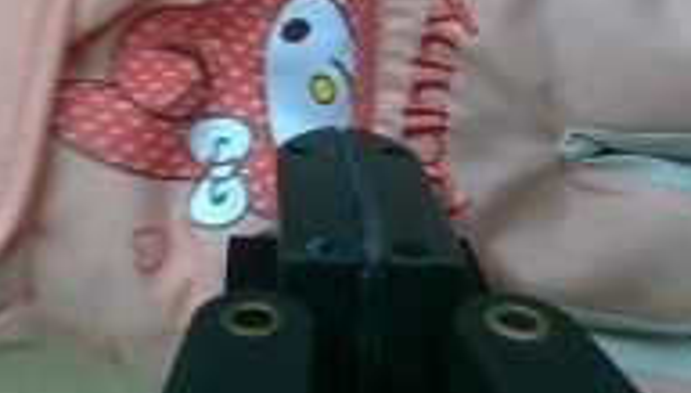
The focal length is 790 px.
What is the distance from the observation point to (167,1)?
0.123 m

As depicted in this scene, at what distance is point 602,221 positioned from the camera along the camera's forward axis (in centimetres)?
10.8

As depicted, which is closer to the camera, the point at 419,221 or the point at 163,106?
the point at 419,221

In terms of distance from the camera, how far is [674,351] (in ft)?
0.355

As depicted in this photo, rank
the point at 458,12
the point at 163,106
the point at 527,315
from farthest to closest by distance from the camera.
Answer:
the point at 163,106 > the point at 458,12 > the point at 527,315

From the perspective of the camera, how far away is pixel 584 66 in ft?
0.353

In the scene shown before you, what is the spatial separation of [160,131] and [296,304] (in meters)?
0.060

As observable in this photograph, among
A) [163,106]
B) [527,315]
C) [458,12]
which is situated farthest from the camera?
[163,106]

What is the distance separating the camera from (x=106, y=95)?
12.1 cm

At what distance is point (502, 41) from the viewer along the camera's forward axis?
0.334 ft

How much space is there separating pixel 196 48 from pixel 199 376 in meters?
0.072

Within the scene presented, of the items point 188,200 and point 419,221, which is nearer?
point 419,221

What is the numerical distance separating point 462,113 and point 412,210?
1.04 inches

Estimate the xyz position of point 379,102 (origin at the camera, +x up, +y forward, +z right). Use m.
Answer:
(0.013, 0.105, 0.004)

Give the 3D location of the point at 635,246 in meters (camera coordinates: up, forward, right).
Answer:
(-0.006, 0.106, 0.037)

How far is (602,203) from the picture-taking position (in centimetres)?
10.9

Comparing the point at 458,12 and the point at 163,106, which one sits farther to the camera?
the point at 163,106

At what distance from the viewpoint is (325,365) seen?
0.077 meters

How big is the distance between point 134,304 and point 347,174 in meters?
0.038

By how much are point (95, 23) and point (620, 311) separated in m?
0.087

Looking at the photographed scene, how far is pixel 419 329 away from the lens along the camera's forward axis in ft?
0.250

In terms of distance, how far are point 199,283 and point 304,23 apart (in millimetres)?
41

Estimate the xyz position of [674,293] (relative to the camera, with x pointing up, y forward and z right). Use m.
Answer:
(-0.012, 0.107, 0.042)
